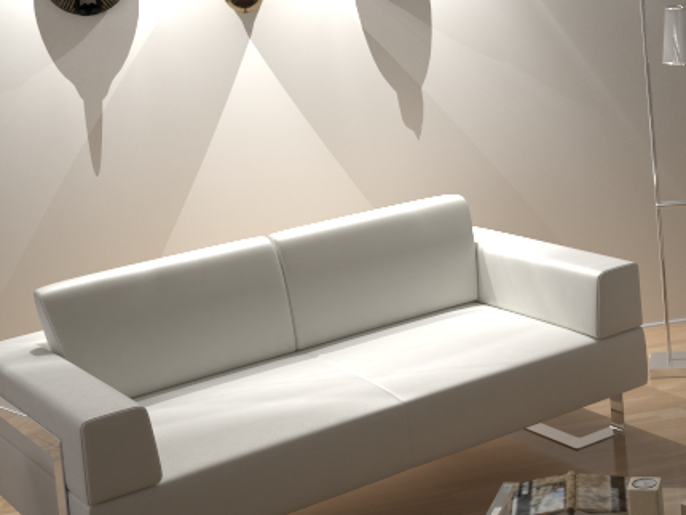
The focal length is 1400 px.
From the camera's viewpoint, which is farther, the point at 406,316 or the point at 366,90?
the point at 366,90

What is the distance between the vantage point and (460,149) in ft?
17.6

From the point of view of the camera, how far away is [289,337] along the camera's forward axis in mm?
4429

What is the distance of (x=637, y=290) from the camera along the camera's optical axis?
4.32 metres

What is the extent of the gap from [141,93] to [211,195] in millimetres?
458

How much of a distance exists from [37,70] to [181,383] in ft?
4.91

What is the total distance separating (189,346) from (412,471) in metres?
0.80

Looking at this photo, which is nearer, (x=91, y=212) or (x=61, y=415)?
(x=61, y=415)

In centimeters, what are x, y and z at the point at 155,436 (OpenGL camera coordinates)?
(-48, -45, -388)

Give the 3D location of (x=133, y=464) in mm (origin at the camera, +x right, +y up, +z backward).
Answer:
(-491, -479, -3562)

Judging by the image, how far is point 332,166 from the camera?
5329 mm

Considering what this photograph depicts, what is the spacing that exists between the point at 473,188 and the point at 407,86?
473 mm

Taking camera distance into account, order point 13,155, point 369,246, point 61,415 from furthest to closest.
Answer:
point 13,155
point 369,246
point 61,415

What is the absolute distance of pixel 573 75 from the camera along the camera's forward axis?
17.5 ft

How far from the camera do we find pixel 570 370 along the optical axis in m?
4.22

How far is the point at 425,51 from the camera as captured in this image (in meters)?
5.26

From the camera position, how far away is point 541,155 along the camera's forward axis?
5.40m

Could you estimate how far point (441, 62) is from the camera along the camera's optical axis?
208 inches

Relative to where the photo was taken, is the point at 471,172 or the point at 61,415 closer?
the point at 61,415

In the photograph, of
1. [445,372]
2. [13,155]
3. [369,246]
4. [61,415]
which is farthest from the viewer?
[13,155]

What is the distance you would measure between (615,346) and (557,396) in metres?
0.25

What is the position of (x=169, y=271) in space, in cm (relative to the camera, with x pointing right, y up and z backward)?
(-50, -3, -428)

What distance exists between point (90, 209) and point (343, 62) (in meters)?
1.06
